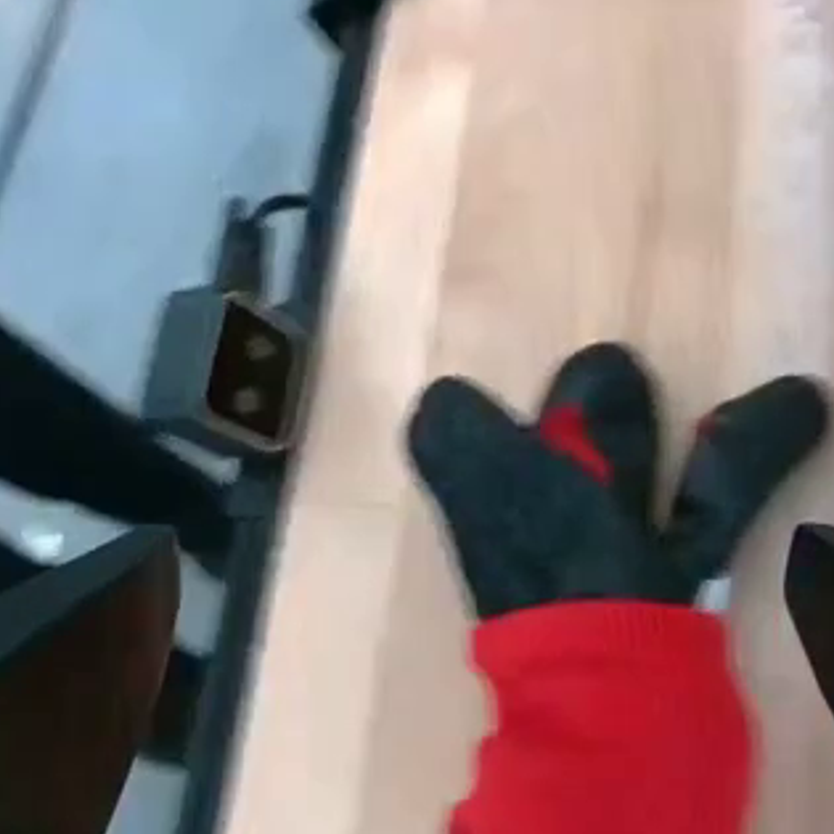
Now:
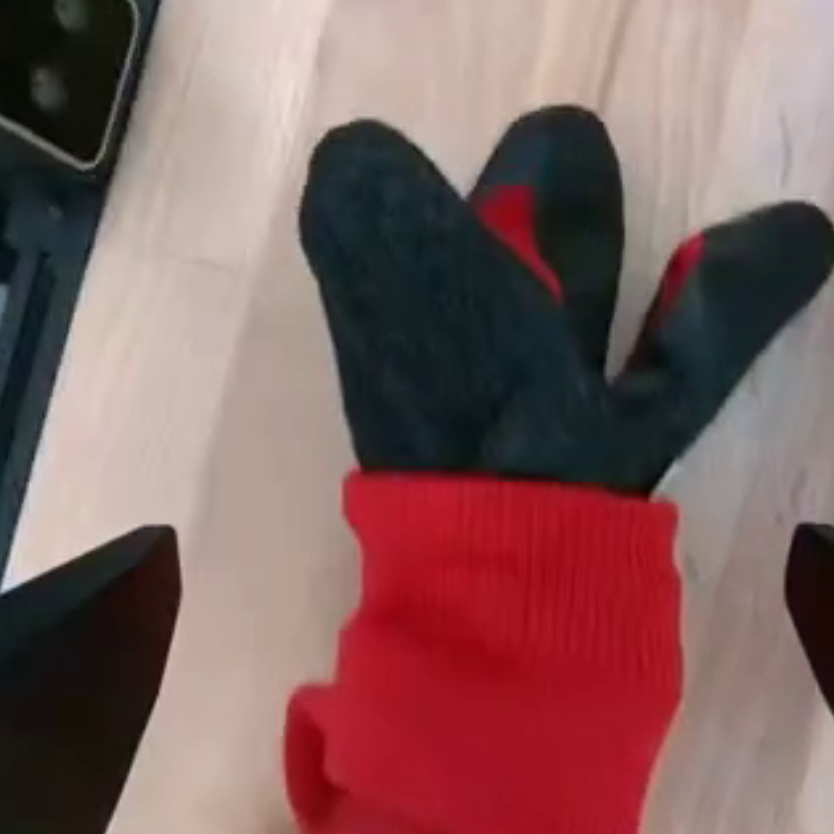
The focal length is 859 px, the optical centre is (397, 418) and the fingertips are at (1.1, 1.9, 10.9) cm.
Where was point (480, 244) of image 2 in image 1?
[530, 441]
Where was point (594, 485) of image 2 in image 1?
[642, 598]
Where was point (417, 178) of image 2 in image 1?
[476, 407]
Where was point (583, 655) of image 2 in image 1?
[659, 728]
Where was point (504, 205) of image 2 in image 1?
[560, 416]
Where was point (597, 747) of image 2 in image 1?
[682, 805]
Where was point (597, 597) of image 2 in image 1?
[658, 683]
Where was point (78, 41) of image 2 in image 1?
[263, 367]
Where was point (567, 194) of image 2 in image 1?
[607, 401]
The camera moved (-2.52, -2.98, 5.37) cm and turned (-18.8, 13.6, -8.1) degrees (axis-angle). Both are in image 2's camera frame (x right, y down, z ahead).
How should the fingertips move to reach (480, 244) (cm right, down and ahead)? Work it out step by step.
Same point in image 1: (530, 441)
Lens distortion: small
Corrected for the turn = (530, 441) rotated by (18.8, -13.6, 8.1) degrees = (341, 156)
Disparity in x = 341 - 480 = -139 px
Pixels from centre = 341 - 397 = -56 px
Depth = (focal length * move right - pixels from centre * move ahead) / disparity = (859 * (-2.52) - (-56) * 5.37) / (-139) = (-2164.68 - (-300.72)) / (-139) = -1863.96 / (-139) = 13.4 cm
Right of the camera = (x - centre x) * depth / focal length = (480 - 397) * 13.4 / 859 = 1.3 cm
Down from the camera = (y - centre y) * depth / focal length = (244 - 418) * 13.4 / 859 = -2.7 cm
Offset = (right, down, depth) - fingertips = (1.3, -2.7, 13.4) - (1.1, 1.9, 10.9) = (0.2, -4.6, 2.5) cm
Between the fingers? no
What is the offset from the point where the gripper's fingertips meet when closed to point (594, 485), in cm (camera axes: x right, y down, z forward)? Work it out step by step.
Same point in image 1: (642, 598)
Lens distortion: small
Corrected for the turn = (642, 598) rotated by (18.8, -13.6, 8.1) degrees = (422, 328)
Disparity in x = 422 - 594 = -172 px
Pixels from centre = 422 - 397 = 25 px
Depth = (focal length * move right - pixels from centre * move ahead) / disparity = (859 * (-2.52) - 25 * 5.37) / (-172) = (-2164.68 - 134.25) / (-172) = -2298.93 / (-172) = 13.4 cm
Right of the camera = (x - centre x) * depth / focal length = (594 - 397) * 13.4 / 859 = 3.1 cm
Down from the camera = (y - centre y) * depth / focal length = (485 - 418) * 13.4 / 859 = 1.0 cm
Offset = (right, down, depth) - fingertips = (3.1, 1.0, 13.4) - (1.1, 1.9, 10.9) = (2.0, -0.9, 2.5) cm
Between the fingers? no
